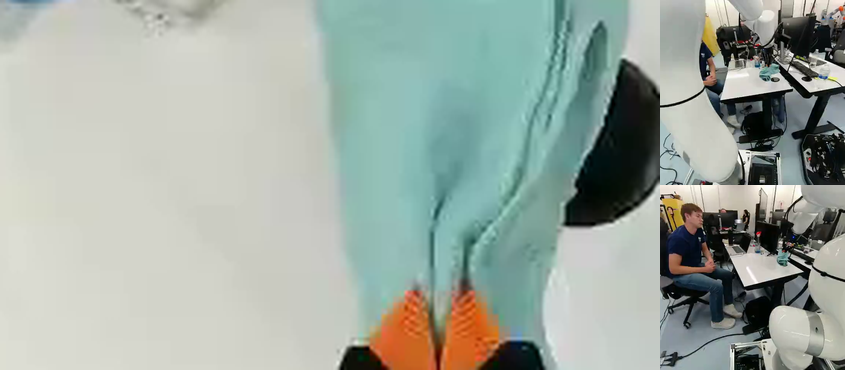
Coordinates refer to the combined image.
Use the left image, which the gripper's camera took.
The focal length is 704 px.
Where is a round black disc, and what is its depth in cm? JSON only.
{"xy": [629, 151], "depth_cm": 34.5}
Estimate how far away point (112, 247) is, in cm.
45.4
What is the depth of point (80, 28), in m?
0.486
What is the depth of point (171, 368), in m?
0.428
